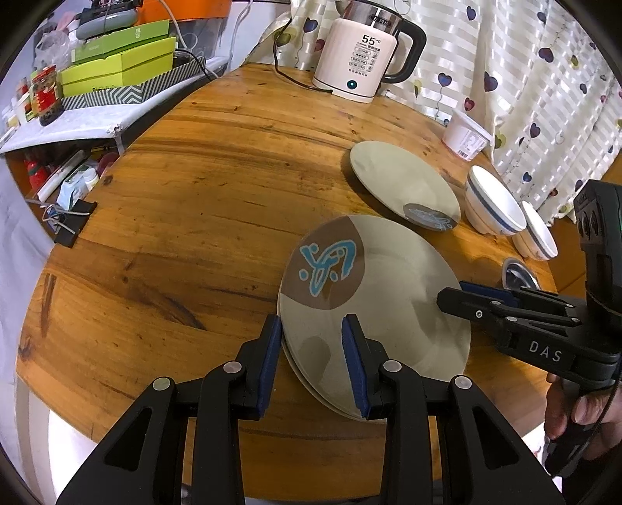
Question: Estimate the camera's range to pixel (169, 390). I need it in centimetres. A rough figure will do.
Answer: Depth: 6 centimetres.

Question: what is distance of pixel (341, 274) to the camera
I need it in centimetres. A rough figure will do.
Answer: 16 centimetres.

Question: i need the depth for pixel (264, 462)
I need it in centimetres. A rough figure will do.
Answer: The camera is 10 centimetres from pixel (264, 462).

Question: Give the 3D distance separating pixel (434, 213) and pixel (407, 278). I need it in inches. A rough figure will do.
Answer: Best guess: 4 inches.

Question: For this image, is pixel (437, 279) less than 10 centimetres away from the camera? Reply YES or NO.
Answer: NO

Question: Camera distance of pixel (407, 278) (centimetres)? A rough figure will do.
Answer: I'd say 18 centimetres.

